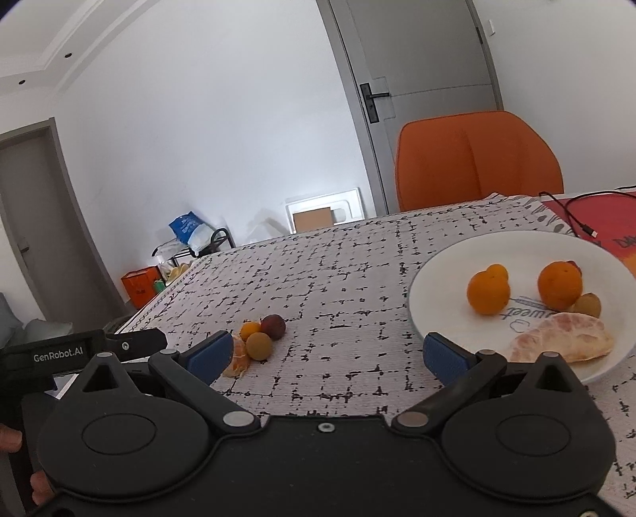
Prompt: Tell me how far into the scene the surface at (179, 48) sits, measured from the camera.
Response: The depth is 55.0 inches.

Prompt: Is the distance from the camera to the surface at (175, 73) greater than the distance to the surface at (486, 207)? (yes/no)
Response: Yes.

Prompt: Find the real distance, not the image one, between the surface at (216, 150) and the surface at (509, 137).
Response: I get 65.3 inches.

